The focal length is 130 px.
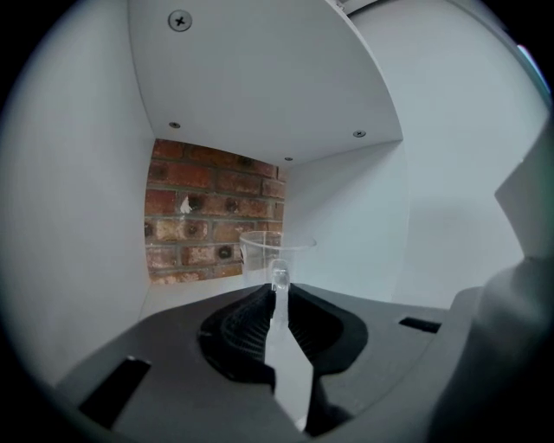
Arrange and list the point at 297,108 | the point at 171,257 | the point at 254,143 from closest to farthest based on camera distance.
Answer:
the point at 297,108 < the point at 254,143 < the point at 171,257

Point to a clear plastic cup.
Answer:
(260,259)

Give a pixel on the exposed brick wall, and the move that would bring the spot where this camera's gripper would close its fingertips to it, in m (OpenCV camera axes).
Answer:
(209, 217), offset (-0.165, -0.061, 0.168)

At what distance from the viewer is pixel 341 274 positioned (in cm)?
18.1

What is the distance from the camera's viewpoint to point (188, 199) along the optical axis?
0.246m

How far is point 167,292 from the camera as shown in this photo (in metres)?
0.149

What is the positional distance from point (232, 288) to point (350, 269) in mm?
189

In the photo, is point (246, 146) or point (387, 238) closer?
point (387, 238)

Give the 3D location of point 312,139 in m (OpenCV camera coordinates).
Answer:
(0.047, -0.112, 0.160)

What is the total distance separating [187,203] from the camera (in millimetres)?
246

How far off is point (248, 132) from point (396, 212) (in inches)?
8.37

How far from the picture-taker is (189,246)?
256 millimetres

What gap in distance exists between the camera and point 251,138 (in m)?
0.166

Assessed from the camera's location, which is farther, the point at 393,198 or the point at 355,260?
the point at 355,260

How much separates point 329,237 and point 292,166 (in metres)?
0.166

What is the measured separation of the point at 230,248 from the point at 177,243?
0.407ft

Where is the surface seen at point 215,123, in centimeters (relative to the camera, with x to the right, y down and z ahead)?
(-7.6, -12.0, 12.9)

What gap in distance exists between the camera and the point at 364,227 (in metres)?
0.156

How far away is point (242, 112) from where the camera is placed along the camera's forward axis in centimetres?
11.4
